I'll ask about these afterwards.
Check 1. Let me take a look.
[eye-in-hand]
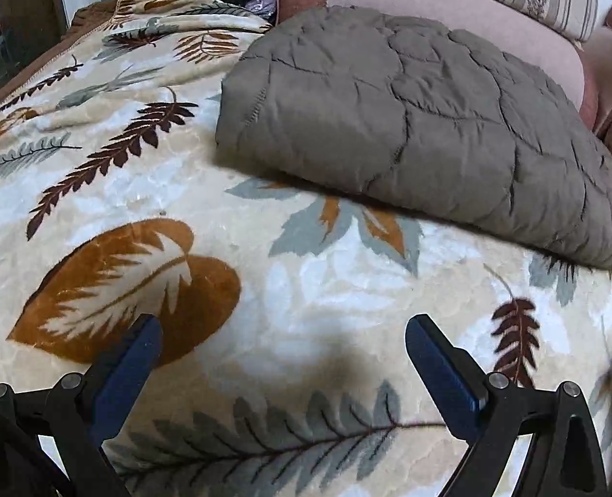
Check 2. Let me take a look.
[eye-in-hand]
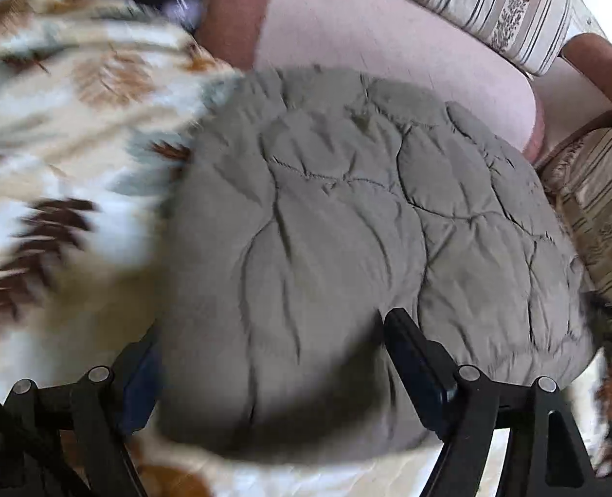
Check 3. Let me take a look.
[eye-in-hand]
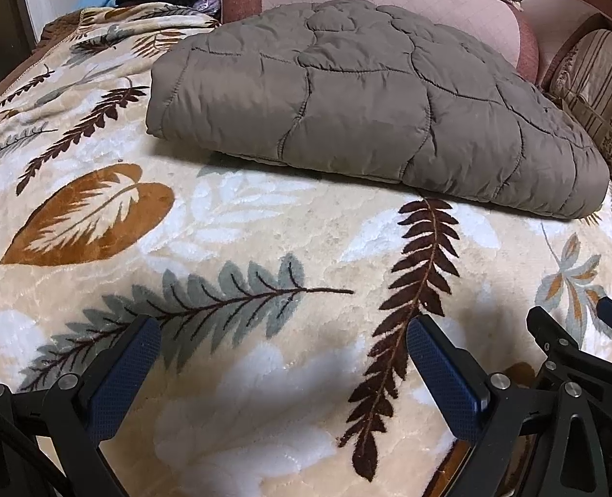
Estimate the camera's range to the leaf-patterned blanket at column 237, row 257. 202 millimeters.
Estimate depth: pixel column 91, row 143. 254 millimeters.
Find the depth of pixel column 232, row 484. 125 millimeters.
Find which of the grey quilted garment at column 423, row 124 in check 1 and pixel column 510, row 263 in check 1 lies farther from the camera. Pixel column 510, row 263 in check 1.
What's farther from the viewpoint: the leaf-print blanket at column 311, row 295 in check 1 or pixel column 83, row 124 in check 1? Pixel column 83, row 124 in check 1.
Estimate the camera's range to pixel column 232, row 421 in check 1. 139 millimeters.
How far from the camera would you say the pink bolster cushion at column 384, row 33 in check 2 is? 387 millimeters.
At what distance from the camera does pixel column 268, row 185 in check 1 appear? 243 millimeters.
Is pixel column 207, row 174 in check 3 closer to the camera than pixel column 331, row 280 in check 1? No.
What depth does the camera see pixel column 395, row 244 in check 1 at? 225 millimeters.
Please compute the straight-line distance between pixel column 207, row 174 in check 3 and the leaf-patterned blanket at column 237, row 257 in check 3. 94 millimeters.
